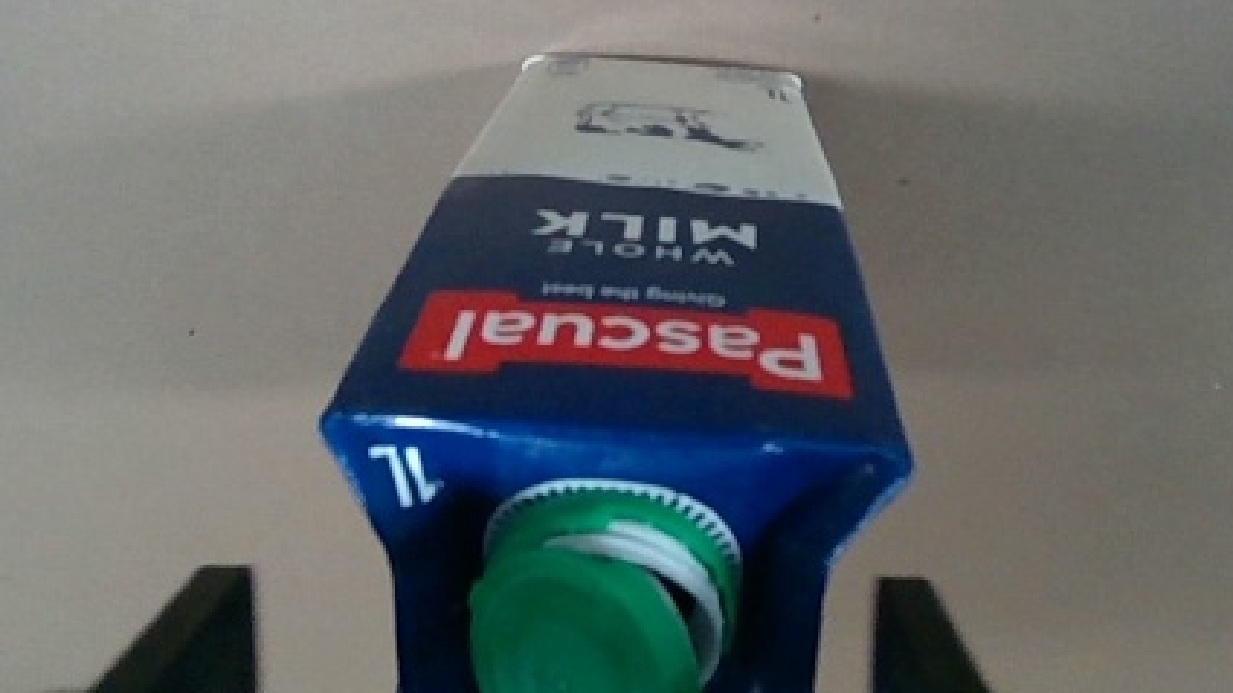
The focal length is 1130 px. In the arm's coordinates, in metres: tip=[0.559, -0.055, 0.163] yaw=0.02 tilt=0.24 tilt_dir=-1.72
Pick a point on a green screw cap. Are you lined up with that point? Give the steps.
Green screw cap: pixel (590, 656)
Spot straight below the gripper: (565, 643)
Gap right in the image ≈ 0.008 m
Gap up in the image ≈ 0.030 m
Image right, in the arm's axes = (cos(yaw), sin(yaw)) = (cos(0.02), sin(0.02)) = (1.000, 0.020)
Image up, in the arm's axes = (-sin(yaw), cos(yaw)) = (-0.020, 1.000)
Move = gap right × image right + gap up × image up = 0.008 × (1.000, 0.020) + 0.030 × (-0.020, 1.000) = (0.007, 0.030) m
Target = tip + move = (0.559, -0.055) + (0.007, 0.030) = (0.566, -0.025) m
Length of the move = √(0.007² + 0.030²) = 0.031 m
Lined up (within 0.02 m)? 0.031 ≥ 0.02, so no
